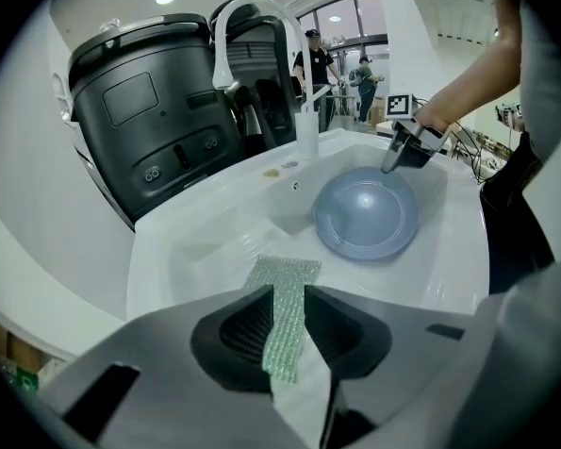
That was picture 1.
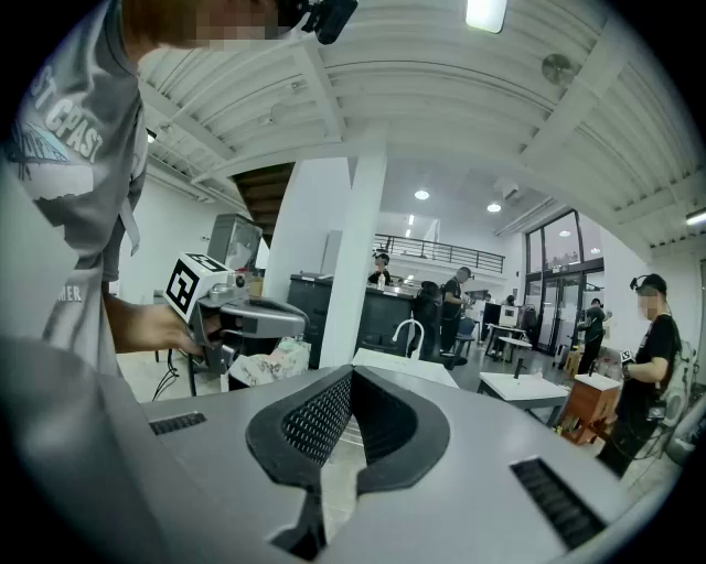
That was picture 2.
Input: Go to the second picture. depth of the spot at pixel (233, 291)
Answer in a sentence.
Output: By my estimate, the spot at pixel (233, 291) is 19.2 centimetres from the camera.
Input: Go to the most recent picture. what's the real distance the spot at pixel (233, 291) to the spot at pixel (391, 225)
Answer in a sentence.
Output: distance from the spot at pixel (233, 291) to the spot at pixel (391, 225) is roughly 730.8 centimetres
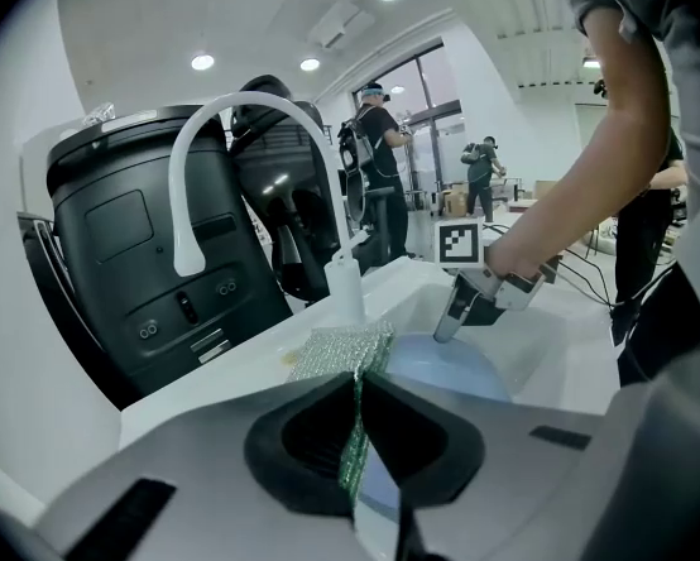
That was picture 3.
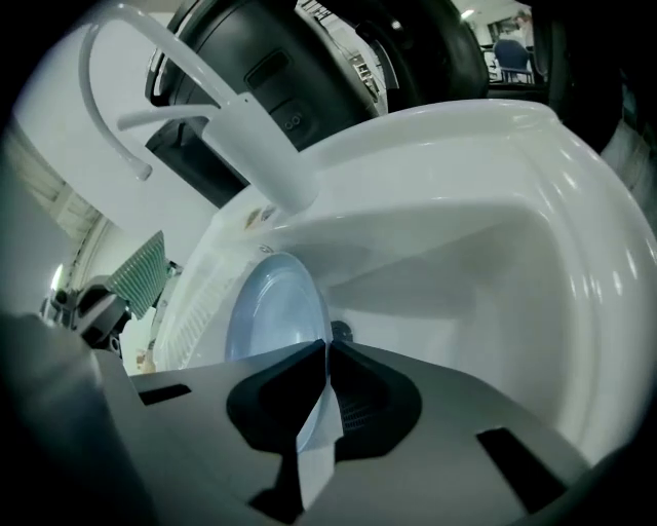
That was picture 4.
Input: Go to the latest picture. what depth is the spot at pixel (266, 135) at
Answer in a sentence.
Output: The spot at pixel (266, 135) lies at roughly 9.8 centimetres from the camera.
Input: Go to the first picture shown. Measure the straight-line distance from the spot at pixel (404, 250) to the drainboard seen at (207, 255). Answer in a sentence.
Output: Measured point to point, the spot at pixel (404, 250) and the drainboard seen at (207, 255) are 43.2 centimetres apart.
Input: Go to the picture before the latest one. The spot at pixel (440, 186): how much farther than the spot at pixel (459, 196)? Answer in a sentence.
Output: Depth-wise, the spot at pixel (440, 186) exceeds the spot at pixel (459, 196) by 78.8 centimetres.
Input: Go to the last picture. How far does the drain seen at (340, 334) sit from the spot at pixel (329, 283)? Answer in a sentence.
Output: Measured in 3D, the distance from the spot at pixel (329, 283) to the drain seen at (340, 334) is 8.6 centimetres.
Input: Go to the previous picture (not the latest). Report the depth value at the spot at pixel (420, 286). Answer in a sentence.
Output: The distance from the camera to the spot at pixel (420, 286) is 41.2 centimetres.
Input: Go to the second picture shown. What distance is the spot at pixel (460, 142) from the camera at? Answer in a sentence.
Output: In camera coordinates, the spot at pixel (460, 142) has a depth of 108.9 centimetres.
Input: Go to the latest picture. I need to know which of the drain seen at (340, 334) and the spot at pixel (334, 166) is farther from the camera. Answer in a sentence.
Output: Comparing how far the drain seen at (340, 334) and the spot at pixel (334, 166) are from the camera, the farther is the drain seen at (340, 334).
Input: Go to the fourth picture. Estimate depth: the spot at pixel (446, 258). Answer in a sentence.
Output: The spot at pixel (446, 258) appears at a camera distance of 10.2 centimetres.
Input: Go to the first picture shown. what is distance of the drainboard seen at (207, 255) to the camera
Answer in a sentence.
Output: Measured from the camera, the drainboard seen at (207, 255) is 24.9 centimetres away.
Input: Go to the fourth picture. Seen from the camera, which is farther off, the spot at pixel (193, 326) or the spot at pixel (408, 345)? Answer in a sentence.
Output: Comparing the spot at pixel (408, 345) and the spot at pixel (193, 326), the more distant object is the spot at pixel (193, 326).
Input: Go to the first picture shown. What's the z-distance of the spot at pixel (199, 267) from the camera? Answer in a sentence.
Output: The spot at pixel (199, 267) is at a depth of 22.7 centimetres.
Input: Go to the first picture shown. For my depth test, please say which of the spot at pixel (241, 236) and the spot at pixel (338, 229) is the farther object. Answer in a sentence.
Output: In terms of distance to the camera, between the spot at pixel (241, 236) and the spot at pixel (338, 229) the larger belongs to the spot at pixel (338, 229).
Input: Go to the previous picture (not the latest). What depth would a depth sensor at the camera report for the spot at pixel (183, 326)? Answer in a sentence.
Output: Along the camera's viewing axis, the spot at pixel (183, 326) is 39.5 centimetres out.
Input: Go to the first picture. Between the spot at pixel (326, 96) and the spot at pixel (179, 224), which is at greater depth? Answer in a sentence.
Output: Comparing the spot at pixel (179, 224) and the spot at pixel (326, 96), the more distant object is the spot at pixel (326, 96).
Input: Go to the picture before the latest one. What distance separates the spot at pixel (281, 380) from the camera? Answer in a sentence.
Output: Looking through the camera, the spot at pixel (281, 380) is about 25.1 centimetres away.
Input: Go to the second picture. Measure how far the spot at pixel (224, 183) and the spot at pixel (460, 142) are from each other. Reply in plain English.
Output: Straight-line distance, the spot at pixel (224, 183) to the spot at pixel (460, 142): 333.7 centimetres.
